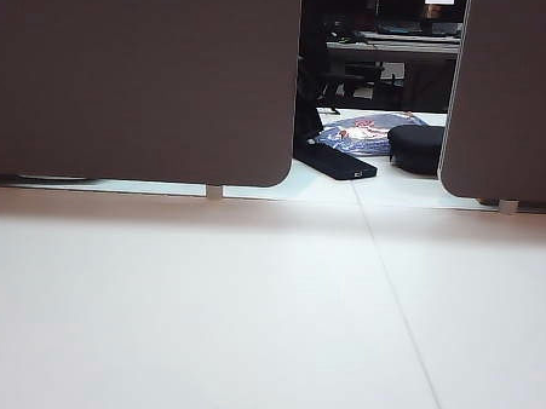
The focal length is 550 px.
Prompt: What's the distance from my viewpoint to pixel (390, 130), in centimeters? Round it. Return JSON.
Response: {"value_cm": 97}

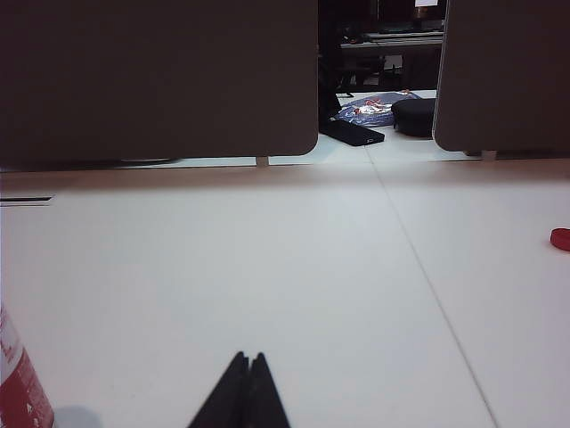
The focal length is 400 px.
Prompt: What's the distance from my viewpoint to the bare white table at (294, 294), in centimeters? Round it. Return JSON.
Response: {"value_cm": 40}

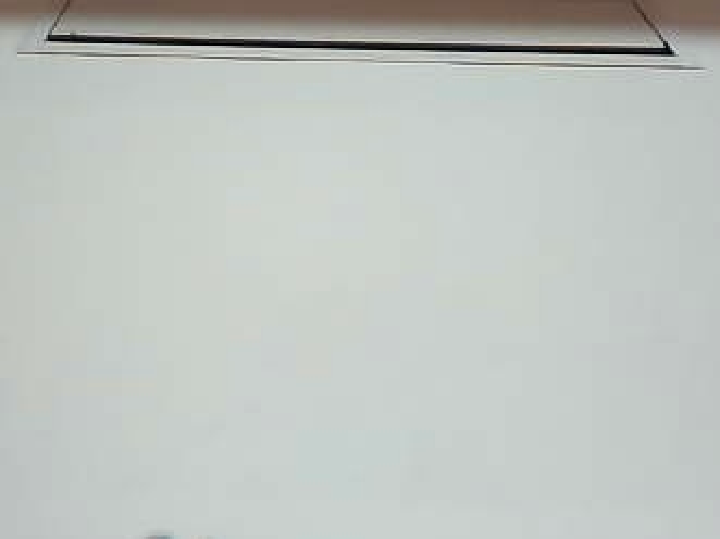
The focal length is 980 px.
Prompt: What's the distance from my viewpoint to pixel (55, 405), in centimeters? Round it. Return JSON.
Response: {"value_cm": 33}

